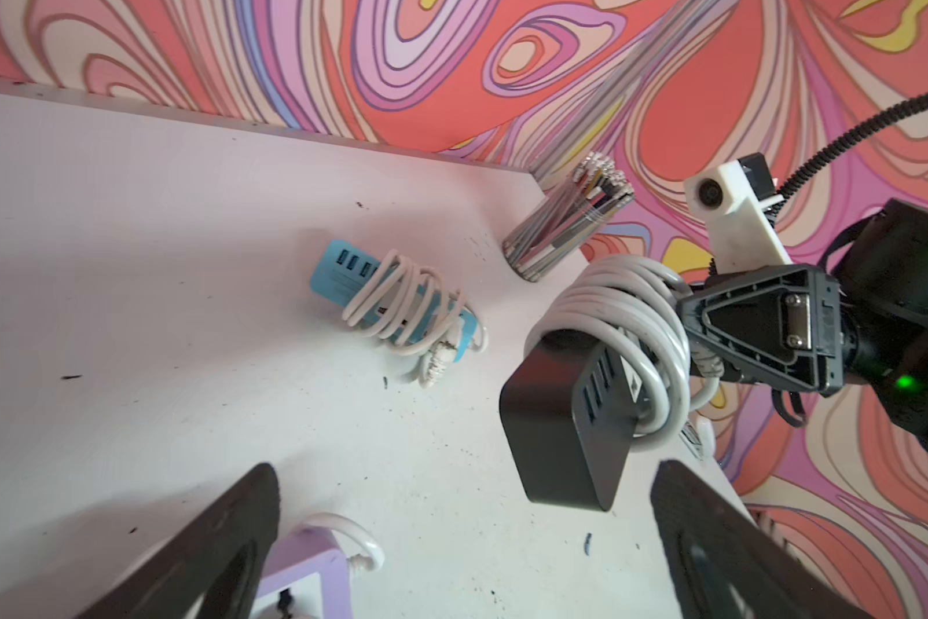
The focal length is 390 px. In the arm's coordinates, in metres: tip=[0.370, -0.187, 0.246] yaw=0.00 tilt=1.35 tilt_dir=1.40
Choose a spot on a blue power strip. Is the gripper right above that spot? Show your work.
Blue power strip: pixel (345, 267)
Going straight down, the gripper lands at: (224, 614)
Gap right in the image: about -0.006 m (measured in the arm's xy plane; from this camera angle, the point appears right of the landing spot)
Gap up in the image: about 0.210 m
Image right, in the arm's axes = (cos(yaw), sin(yaw)) = (cos(0.00), sin(0.00)) = (1.000, 0.000)
Image up, in the arm's axes = (-sin(yaw), cos(yaw)) = (0.000, 1.000)
Move = gap right * image right + gap up * image up = -0.006 * (1.000, 0.000) + 0.210 * (0.000, 1.000) = (-0.006, 0.210) m
New position = tip + move = (0.370, -0.187) + (-0.006, 0.210) = (0.364, 0.023) m
Distance to move = sqrt((-0.006)^2 + 0.210^2) = 0.210 m
Lined up (within 0.02 m)? 0.210 >= 0.02, so no
